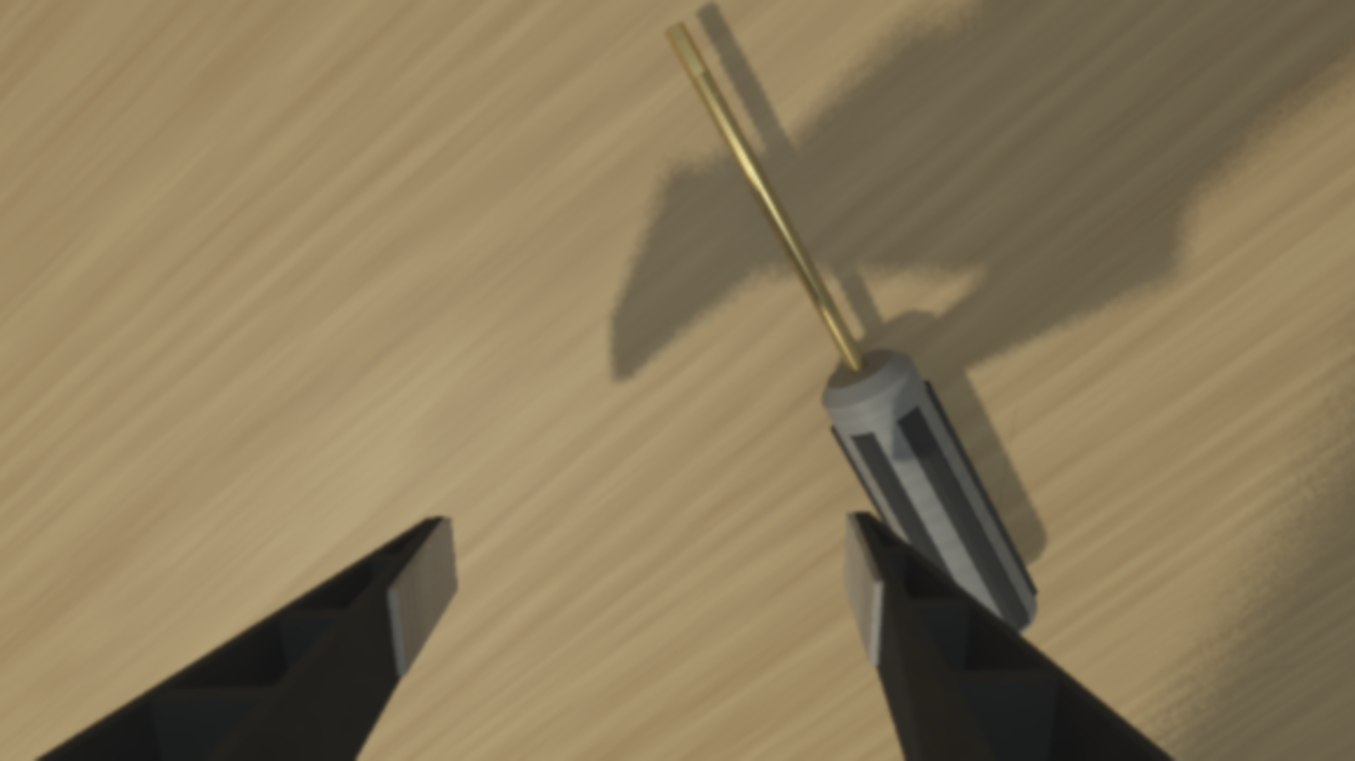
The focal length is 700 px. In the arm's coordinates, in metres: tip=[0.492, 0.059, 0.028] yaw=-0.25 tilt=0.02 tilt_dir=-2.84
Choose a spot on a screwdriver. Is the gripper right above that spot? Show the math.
Screwdriver: at (888, 414)
Spot straight below the gripper: (672, 442)
Offset right in the image ≈ 0.046 m
Offset up in the image ≈ 0.016 m
Image right, in the arm's axes = (cos(yaw), sin(yaw)) = (cos(-0.25), sin(-0.25)) = (0.969, -0.247)
Image up, in the arm's axes = (-sin(yaw), cos(yaw)) = (0.247, 0.969)
Move = offset right × image right + offset up × image up = 0.046 × (0.969, -0.247) + 0.016 × (0.247, 0.969) = (0.049, 0.004) m
New position = tip + move = (0.492, 0.059) + (0.049, 0.004) = (0.541, 0.063) m
Length of the move = √(0.049² + 0.004²) = 0.049 m
Lined up (within 0.02 m)? 0.049 ≥ 0.02, so no
